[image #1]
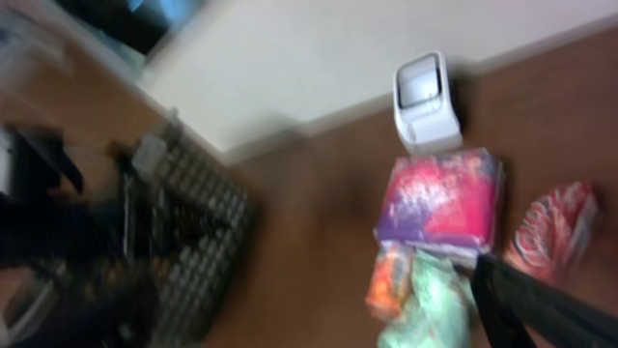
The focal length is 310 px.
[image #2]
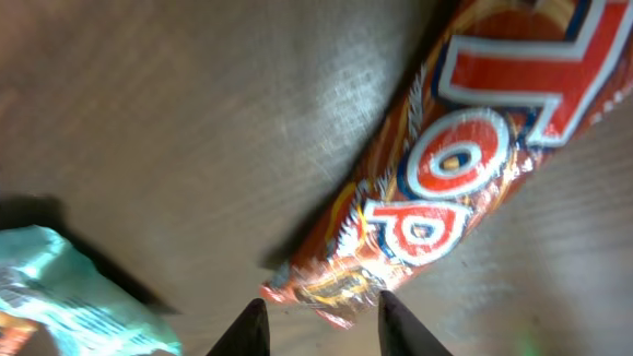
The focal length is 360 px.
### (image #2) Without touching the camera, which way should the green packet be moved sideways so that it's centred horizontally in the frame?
Right.

